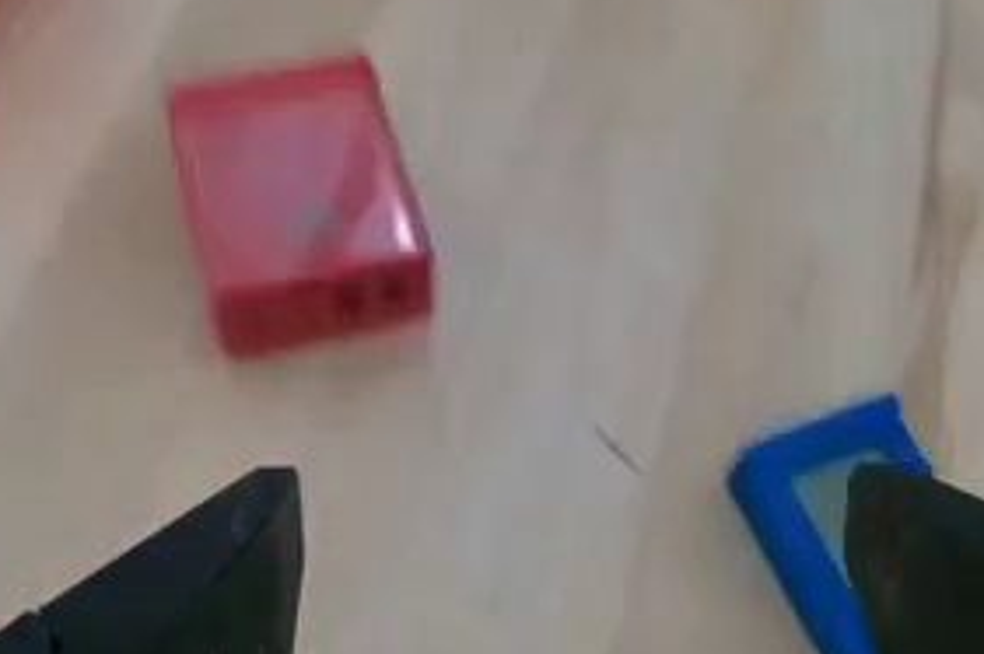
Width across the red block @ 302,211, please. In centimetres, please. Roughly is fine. 4
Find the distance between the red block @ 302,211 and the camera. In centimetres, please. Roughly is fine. 23
